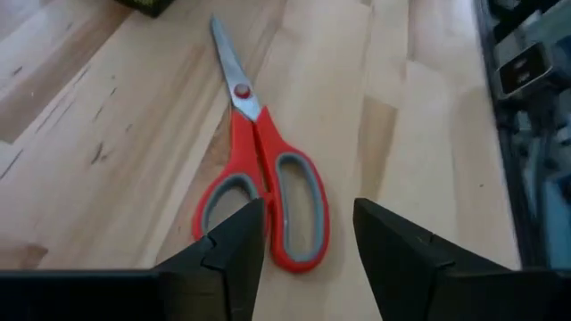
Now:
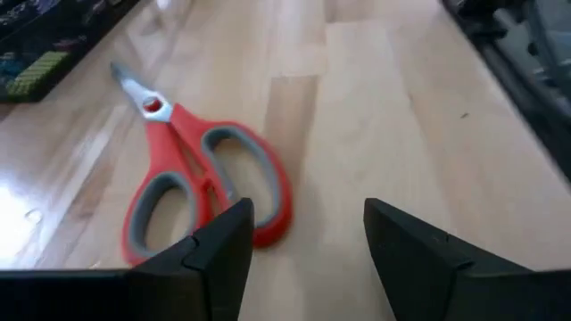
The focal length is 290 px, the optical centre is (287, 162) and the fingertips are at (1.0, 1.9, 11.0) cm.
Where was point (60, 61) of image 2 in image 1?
out of view
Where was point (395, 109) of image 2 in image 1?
[442, 164]
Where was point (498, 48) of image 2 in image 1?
[510, 141]
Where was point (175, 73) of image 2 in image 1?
[284, 52]
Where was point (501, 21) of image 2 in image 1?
[518, 121]
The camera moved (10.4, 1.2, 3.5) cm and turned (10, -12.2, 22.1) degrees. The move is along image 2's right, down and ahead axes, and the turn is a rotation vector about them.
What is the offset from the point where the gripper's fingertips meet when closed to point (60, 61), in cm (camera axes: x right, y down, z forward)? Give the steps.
Match in image 1: out of view, so can't triangulate
Depth: about 22.3 cm
Right of the camera: about -17.7 cm
Down from the camera: about -7.9 cm
Offset = (right, down, depth) - fingertips = (-17.7, -7.9, 22.3) - (1.0, 1.9, 11.0) = (-18.7, -9.8, 11.3) cm
Between the fingers? no
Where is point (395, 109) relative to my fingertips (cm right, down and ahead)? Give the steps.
Match in image 1: (442, 164)
Lens distortion: small
With the camera's turn undone = (442, 164) rotated by (-10, 12.2, -22.1) degrees = (529, 137)
Disparity in x = 529 - 395 = 134 px
Pixels from centre = 529 - 287 = 242 px
Depth = (focal length * move right - pixels from centre * move ahead) / disparity = (290 * 10.4 - 242 * 3.5) / 134 = (3016 - 847) / 134 = 2169 / 134 = 16.2 cm
Right of the camera = (x - centre x) * depth / focal length = (395 - 287) * 16.2 / 290 = 6.0 cm
Down from the camera = (y - centre y) * depth / focal length = (109 - 162) * 16.2 / 290 = -3.0 cm
Offset = (right, down, depth) - fingertips = (6.0, -3.0, 16.2) - (1.0, 1.9, 11.0) = (5.0, -4.9, 5.2) cm
Between the fingers? no
